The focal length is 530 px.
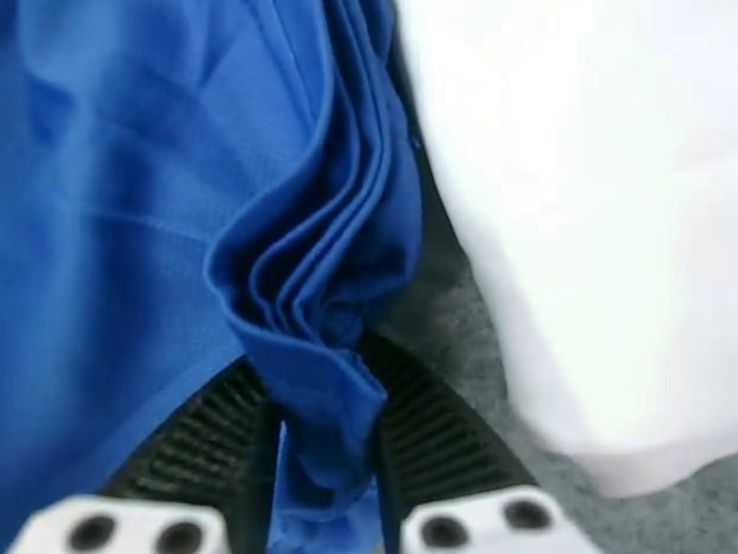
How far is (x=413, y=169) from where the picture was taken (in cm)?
10.5

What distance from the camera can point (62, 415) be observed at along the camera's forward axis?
0.137 m

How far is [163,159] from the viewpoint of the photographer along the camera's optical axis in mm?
121

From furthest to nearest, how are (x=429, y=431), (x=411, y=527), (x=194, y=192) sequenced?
(x=194, y=192) > (x=429, y=431) > (x=411, y=527)

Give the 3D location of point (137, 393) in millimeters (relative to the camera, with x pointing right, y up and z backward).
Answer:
(-59, -30, -137)

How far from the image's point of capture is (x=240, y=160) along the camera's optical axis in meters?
0.116

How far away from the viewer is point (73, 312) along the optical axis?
0.423ft

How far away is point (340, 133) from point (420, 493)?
6.7 centimetres

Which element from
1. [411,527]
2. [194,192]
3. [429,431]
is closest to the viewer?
[411,527]

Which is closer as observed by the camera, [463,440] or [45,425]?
[463,440]

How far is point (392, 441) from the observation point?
0.095 metres

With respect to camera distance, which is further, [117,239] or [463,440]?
[117,239]

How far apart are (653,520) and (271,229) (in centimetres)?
10.7

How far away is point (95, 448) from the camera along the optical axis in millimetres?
140

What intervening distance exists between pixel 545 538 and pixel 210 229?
9.1 cm

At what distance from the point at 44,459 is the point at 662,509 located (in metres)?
0.153

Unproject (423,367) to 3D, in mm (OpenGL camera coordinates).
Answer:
(12, -19, -115)

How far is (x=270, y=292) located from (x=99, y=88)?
0.194ft

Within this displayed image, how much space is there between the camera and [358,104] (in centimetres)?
10.3

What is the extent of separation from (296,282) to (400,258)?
0.023 meters

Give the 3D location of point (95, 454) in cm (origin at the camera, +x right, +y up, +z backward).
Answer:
(-7.1, -4.6, -14.0)

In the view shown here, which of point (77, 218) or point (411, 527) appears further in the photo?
point (77, 218)

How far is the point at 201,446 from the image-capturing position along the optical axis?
9.0 centimetres
